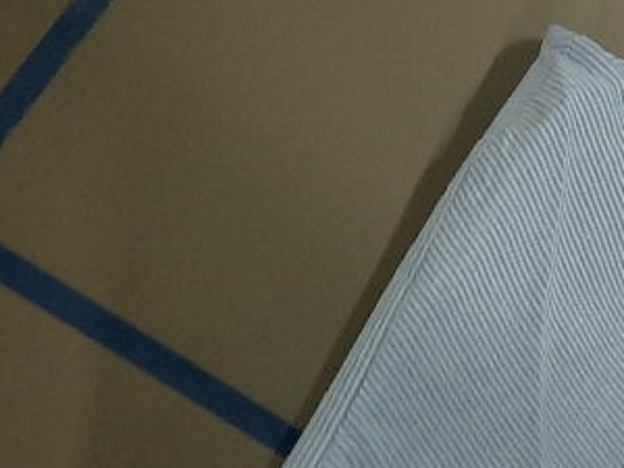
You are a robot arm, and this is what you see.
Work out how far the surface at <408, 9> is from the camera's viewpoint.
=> Approx. 14.1in.
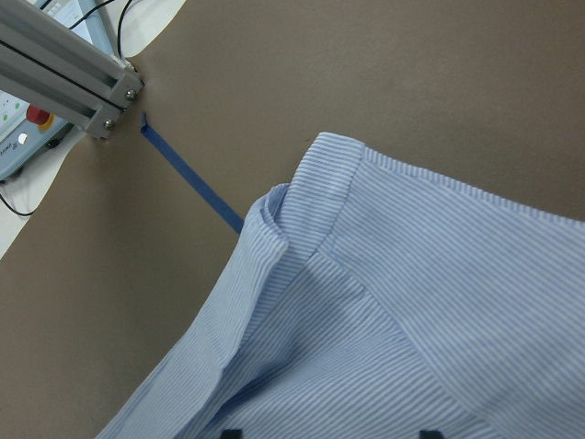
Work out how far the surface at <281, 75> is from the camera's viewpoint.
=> Approx. 12.6in.
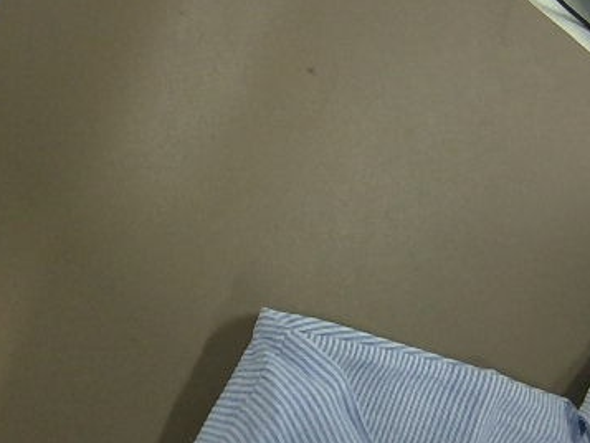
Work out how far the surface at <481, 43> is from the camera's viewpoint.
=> Approx. 14.8in.
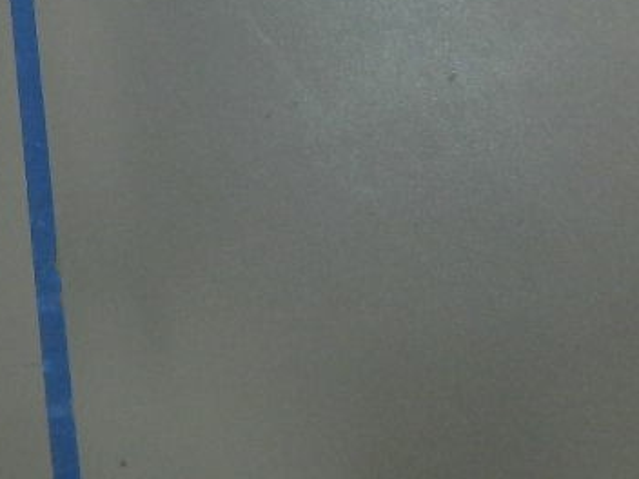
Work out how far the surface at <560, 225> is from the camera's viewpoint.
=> Approx. 11.0in.
